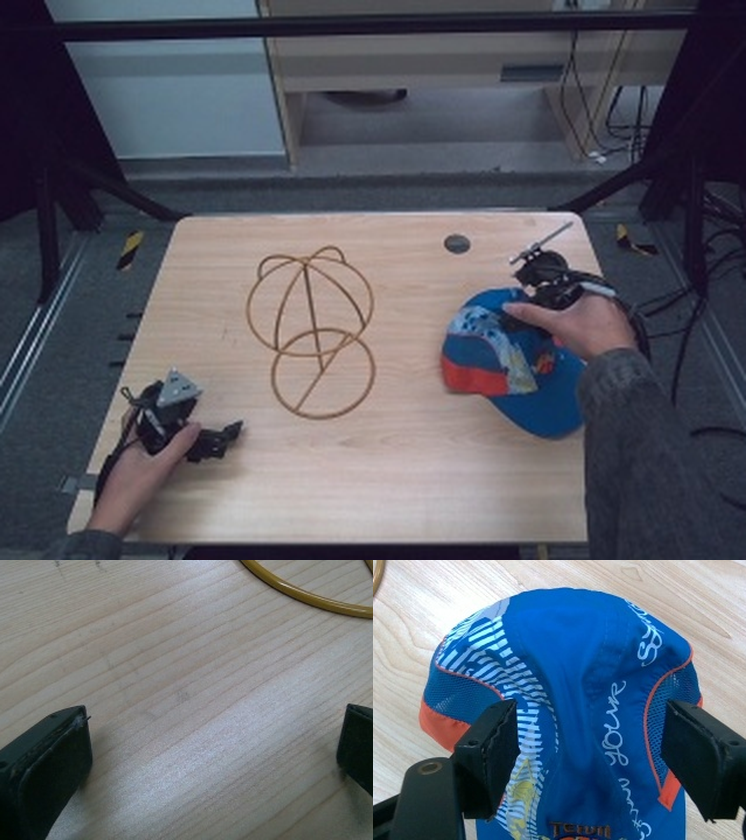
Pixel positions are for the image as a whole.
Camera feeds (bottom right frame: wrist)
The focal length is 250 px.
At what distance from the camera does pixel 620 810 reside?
0.401 feet

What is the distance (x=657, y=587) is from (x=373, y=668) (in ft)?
0.826

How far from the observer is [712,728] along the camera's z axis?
0.240 ft

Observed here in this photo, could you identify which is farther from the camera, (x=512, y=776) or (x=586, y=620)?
(x=512, y=776)

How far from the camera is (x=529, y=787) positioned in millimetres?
138

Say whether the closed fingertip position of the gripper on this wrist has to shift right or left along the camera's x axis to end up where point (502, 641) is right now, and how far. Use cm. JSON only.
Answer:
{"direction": "left", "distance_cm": 3.7}

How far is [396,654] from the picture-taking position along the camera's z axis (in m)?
0.215

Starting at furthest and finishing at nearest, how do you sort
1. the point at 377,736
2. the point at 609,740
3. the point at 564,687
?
1. the point at 377,736
2. the point at 609,740
3. the point at 564,687

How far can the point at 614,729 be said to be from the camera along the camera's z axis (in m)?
0.129

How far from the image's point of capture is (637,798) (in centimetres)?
14.9

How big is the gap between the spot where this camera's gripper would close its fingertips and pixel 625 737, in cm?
3.3

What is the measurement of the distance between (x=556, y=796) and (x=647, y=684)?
7.3 centimetres

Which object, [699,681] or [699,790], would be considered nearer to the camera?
[699,790]

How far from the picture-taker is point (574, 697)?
0.102 meters

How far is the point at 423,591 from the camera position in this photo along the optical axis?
8.76 inches

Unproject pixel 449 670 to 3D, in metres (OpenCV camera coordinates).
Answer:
(-0.055, -0.015, 0.129)

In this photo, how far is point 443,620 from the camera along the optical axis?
21.9cm

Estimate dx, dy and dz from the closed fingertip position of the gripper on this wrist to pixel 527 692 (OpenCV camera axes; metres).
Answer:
(-0.028, -0.010, 0.010)

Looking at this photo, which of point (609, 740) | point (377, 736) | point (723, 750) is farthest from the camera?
point (377, 736)

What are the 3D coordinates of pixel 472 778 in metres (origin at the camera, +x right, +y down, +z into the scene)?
(-0.024, 0.022, 0.070)

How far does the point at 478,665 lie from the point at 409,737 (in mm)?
124

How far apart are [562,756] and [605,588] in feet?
0.551

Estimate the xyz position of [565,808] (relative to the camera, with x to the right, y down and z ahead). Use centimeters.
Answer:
(0.3, 5.2, 12.0)

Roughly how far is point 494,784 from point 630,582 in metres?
0.210

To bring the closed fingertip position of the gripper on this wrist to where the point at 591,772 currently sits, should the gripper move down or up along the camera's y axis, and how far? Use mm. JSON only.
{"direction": "down", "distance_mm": 26}

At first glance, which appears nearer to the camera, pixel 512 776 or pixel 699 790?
pixel 699 790

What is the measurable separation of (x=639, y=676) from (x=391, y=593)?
0.224 meters
